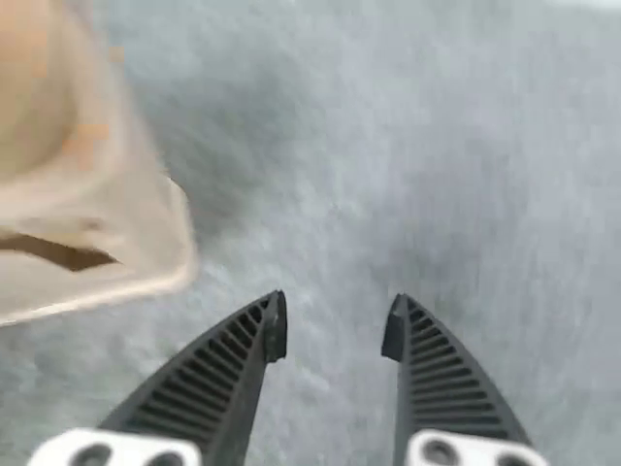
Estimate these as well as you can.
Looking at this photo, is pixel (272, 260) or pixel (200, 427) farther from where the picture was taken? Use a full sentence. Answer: Between pixel (272, 260) and pixel (200, 427), the object deeper in the scene is pixel (272, 260).
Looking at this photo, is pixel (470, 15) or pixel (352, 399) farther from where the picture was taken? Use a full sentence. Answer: Between pixel (470, 15) and pixel (352, 399), the object deeper in the scene is pixel (470, 15).
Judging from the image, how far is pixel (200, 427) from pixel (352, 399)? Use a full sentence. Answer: Pixel (200, 427) and pixel (352, 399) sit about 20 cm from each other.
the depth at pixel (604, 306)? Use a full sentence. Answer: The distance from the camera to pixel (604, 306) is 30 cm.
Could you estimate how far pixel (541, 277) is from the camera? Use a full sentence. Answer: Judging by eye, pixel (541, 277) is 30 cm from the camera.
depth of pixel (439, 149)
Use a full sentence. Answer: Relative to the camera, pixel (439, 149) sits at a depth of 31 cm.
